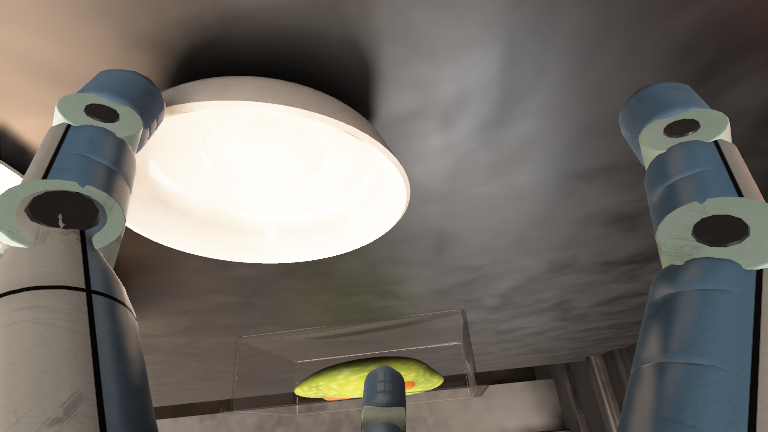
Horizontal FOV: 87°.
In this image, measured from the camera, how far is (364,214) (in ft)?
0.716

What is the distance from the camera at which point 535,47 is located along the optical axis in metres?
0.159

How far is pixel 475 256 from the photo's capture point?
35.1 cm

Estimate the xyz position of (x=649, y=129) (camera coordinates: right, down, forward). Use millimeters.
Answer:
(62, -20, 94)

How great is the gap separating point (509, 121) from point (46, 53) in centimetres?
18.8

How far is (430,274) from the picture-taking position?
38.3 centimetres

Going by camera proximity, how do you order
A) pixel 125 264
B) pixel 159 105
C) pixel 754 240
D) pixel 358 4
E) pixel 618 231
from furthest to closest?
1. pixel 618 231
2. pixel 125 264
3. pixel 358 4
4. pixel 159 105
5. pixel 754 240

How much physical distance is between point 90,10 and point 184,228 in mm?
107

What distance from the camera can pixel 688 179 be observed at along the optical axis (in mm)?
77

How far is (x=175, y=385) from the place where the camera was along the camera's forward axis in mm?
882

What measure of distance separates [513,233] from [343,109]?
0.210m

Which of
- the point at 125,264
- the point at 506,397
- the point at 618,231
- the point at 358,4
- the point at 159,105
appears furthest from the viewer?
the point at 506,397

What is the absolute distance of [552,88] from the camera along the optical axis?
17.9 centimetres

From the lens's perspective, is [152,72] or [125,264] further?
[125,264]

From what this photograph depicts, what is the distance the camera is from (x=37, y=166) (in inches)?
2.86

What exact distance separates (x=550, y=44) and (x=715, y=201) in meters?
0.109

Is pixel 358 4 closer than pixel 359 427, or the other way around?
pixel 358 4

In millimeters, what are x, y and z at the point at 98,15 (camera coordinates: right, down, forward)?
(-93, -65, 133)

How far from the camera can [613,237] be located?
33.9 cm

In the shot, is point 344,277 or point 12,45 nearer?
point 12,45

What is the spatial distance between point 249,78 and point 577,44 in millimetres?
125

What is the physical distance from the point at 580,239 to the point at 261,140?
0.272m

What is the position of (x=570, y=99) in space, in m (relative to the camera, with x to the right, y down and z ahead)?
(0.086, -0.054, 0.187)
